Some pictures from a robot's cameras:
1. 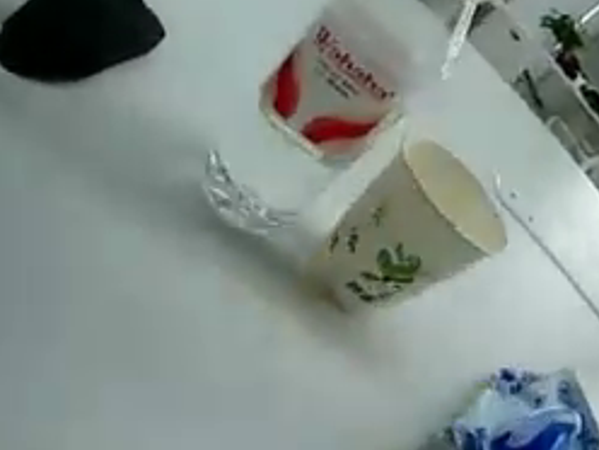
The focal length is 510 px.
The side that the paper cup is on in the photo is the right.
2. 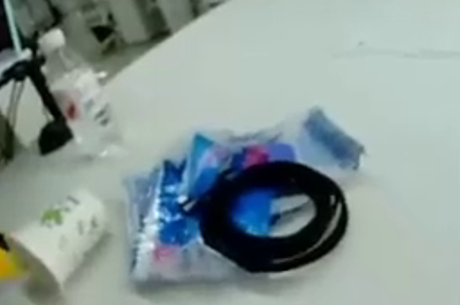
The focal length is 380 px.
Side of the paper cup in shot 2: left.
